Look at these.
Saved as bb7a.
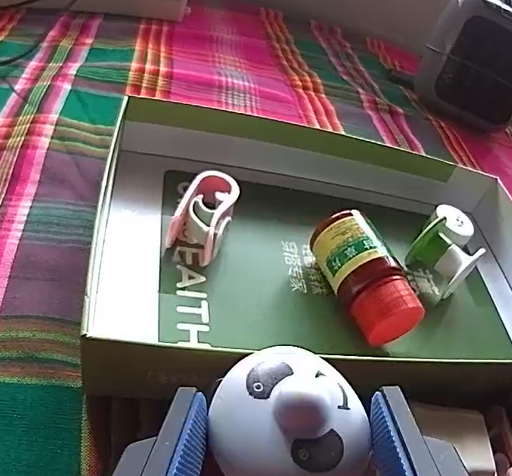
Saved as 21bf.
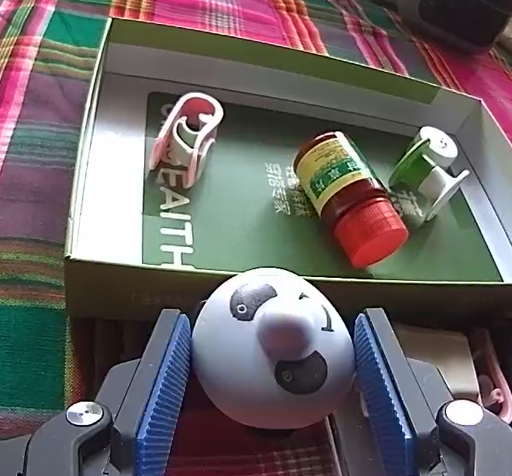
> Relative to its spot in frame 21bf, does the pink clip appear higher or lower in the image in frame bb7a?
lower
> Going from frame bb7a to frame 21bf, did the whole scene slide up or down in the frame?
up
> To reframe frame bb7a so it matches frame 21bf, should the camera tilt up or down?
down
